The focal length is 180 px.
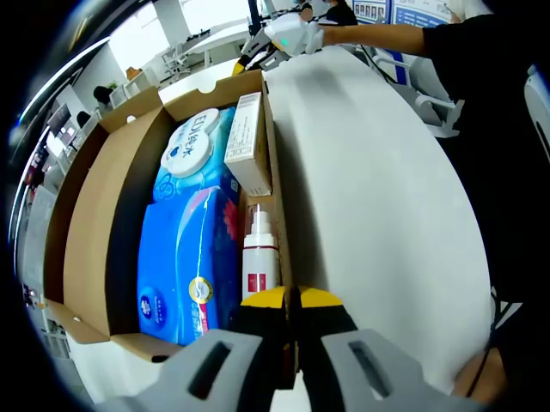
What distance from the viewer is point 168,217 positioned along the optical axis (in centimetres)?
13.6

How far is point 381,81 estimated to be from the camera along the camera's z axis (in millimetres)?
319

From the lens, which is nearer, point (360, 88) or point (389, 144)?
point (389, 144)

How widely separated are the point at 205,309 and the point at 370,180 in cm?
20.9

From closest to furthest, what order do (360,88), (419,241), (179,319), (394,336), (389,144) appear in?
(179,319) < (394,336) < (419,241) < (389,144) < (360,88)

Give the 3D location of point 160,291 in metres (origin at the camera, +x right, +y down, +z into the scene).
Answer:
(-0.102, 0.067, 0.106)

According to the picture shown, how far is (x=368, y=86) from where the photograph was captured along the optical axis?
0.304 m

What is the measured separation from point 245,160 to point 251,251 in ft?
0.249

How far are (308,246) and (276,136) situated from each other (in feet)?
0.539

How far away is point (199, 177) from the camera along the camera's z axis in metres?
0.158

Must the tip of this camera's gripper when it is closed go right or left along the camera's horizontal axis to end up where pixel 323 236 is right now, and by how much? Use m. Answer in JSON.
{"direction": "right", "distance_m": 0.038}

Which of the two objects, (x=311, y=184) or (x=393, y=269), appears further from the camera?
(x=311, y=184)

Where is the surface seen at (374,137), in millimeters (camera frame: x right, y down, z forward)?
(126, -102, 228)

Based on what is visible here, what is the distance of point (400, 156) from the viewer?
20.8cm

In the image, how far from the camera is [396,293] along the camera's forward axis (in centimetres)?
13.8

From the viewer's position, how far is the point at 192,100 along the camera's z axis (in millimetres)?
194

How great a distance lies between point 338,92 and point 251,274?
347 mm

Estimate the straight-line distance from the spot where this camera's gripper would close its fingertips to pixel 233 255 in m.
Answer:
0.050

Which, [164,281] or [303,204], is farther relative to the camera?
[303,204]

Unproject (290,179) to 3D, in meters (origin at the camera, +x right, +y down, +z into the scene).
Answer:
(0.004, -0.032, 0.209)

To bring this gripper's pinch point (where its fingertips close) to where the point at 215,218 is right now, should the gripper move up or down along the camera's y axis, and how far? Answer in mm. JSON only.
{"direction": "up", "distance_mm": 42}

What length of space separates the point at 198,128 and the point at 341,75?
362 mm

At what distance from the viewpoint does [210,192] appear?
0.144 metres

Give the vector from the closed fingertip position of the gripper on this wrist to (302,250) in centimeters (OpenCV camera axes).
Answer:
(1.7, -0.9, 4.7)

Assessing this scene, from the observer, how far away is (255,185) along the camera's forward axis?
0.178m

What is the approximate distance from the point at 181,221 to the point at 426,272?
0.243 m

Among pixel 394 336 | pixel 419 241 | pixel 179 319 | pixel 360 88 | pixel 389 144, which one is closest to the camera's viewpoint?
pixel 179 319
